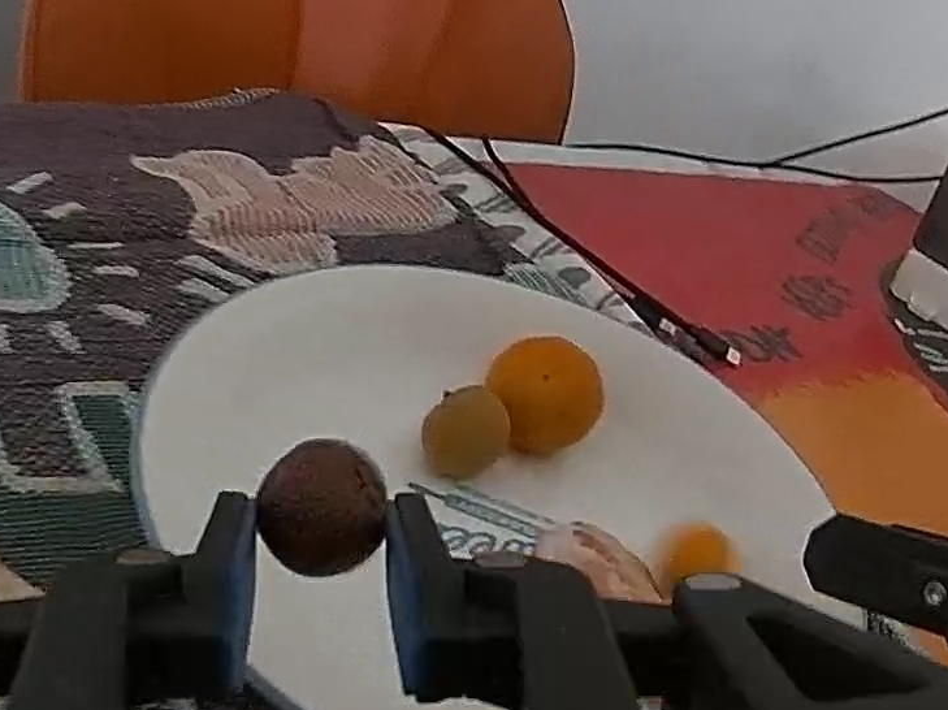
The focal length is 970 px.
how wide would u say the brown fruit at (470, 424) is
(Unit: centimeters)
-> 2.9 cm
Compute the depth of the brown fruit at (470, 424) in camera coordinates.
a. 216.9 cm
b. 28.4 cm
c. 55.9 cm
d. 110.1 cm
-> b.
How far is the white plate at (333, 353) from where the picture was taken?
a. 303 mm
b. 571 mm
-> a.
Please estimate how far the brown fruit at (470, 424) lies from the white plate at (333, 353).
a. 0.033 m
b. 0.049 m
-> b.
